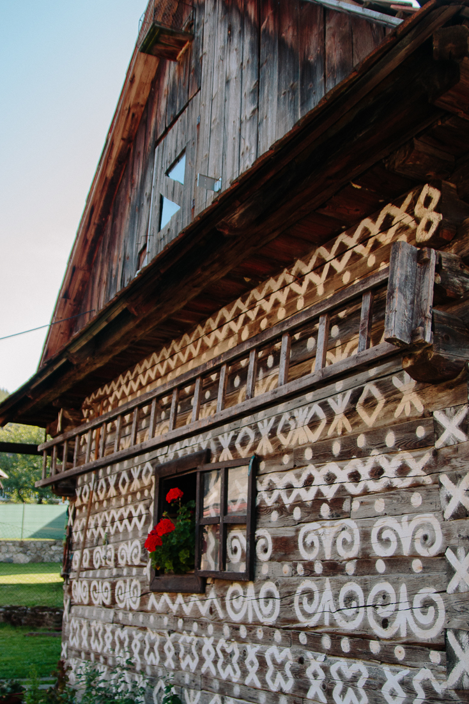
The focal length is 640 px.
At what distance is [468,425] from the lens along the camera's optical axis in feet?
10.4

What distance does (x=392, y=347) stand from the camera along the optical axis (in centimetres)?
310

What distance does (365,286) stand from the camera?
3415 mm

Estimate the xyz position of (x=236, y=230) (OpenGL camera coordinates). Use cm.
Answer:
(1, 81, -437)

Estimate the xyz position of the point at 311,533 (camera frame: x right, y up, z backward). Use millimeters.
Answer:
(494, -1164, -4025)

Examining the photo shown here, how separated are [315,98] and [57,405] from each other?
19.6 ft

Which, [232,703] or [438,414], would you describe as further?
[232,703]

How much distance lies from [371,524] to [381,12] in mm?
3075

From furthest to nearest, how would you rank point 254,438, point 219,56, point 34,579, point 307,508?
point 34,579
point 219,56
point 254,438
point 307,508

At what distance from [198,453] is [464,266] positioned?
290 cm

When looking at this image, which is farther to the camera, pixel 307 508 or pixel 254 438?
pixel 254 438

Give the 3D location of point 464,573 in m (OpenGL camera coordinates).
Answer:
(1.10, -1.06, -2.98)

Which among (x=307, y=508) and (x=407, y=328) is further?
(x=307, y=508)

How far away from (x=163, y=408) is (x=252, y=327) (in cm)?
180

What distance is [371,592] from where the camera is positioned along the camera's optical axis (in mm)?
3475

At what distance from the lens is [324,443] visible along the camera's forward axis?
4072mm

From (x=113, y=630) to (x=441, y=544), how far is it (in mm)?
4833

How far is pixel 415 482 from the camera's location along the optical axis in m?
3.36

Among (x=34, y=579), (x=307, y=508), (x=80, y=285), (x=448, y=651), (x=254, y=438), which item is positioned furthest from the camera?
(x=34, y=579)

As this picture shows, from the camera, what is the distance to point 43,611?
14076mm

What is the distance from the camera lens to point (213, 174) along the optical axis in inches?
264

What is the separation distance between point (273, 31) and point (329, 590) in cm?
491

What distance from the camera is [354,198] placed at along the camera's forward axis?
4.04 metres
